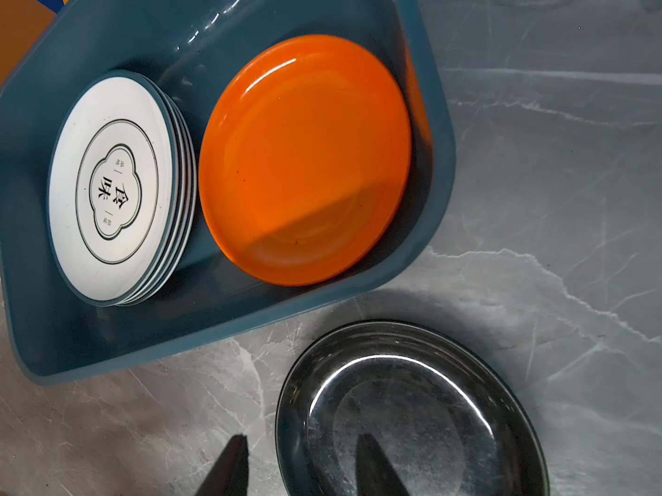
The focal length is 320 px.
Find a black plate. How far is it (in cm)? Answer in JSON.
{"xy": [412, 437], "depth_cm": 19.1}
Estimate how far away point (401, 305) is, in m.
0.20
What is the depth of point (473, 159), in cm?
18.1
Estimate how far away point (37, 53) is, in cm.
25.3
